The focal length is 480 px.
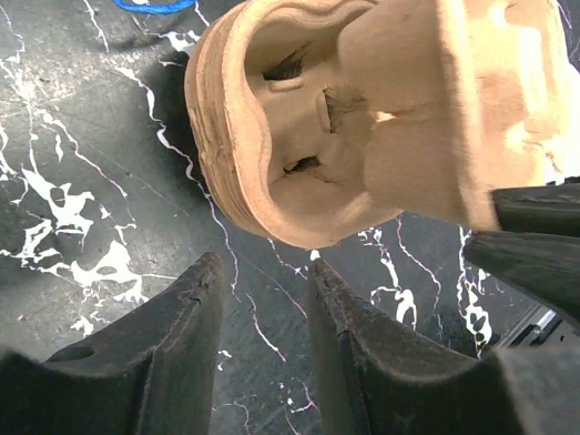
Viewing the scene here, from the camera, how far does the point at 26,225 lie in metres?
0.213

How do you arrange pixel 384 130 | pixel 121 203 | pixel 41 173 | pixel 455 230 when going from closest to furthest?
pixel 384 130 → pixel 41 173 → pixel 121 203 → pixel 455 230

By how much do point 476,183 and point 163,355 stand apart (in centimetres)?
8.6

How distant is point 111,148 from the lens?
230 mm

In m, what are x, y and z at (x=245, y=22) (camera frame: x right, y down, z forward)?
(-0.016, -0.072, 0.175)

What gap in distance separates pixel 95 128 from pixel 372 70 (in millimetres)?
139

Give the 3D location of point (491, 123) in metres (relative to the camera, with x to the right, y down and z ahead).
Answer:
(0.054, -0.025, 0.129)

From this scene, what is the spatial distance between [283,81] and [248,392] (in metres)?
0.181

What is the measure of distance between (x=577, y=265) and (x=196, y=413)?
0.090 metres

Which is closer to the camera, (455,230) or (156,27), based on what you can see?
(156,27)

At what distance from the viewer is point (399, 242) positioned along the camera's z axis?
0.344 m

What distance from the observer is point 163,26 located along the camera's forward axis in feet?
0.780

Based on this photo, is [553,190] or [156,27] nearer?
[553,190]

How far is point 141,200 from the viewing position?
24.1 centimetres

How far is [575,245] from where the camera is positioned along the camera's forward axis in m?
0.112

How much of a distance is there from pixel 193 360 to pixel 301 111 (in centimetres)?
15.9

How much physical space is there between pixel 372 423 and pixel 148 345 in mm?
38

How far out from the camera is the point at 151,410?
6.5 cm

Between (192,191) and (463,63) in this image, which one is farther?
(192,191)

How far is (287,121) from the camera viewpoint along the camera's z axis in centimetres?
23.0

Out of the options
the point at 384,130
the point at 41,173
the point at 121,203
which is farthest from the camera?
the point at 121,203

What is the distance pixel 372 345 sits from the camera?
0.263 ft

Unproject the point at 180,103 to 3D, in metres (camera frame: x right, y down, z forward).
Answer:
(-0.057, -0.059, 0.247)
